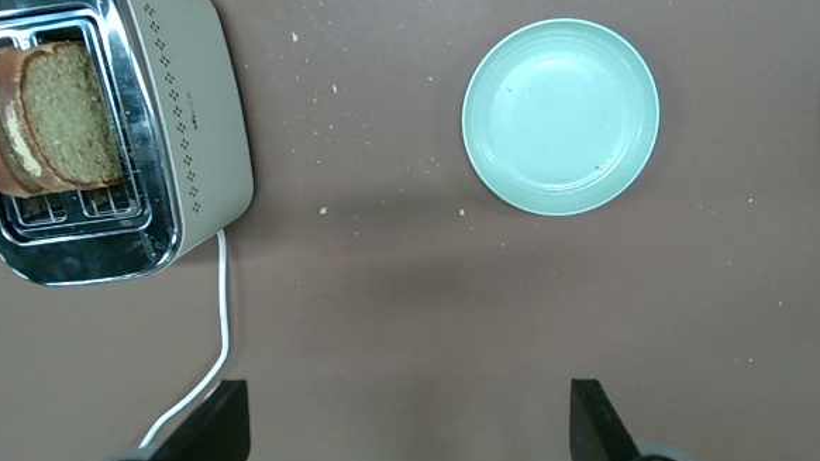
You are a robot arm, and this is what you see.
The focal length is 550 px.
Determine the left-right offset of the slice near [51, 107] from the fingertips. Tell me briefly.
For the slice near [51, 107]: 261 mm to the left.

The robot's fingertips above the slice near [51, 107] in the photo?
No.

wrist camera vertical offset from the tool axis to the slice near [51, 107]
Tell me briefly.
Roughly 96 mm up.

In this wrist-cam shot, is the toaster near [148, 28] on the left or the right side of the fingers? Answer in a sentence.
The answer is left.

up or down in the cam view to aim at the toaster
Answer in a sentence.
It has to go up to point at the toaster.

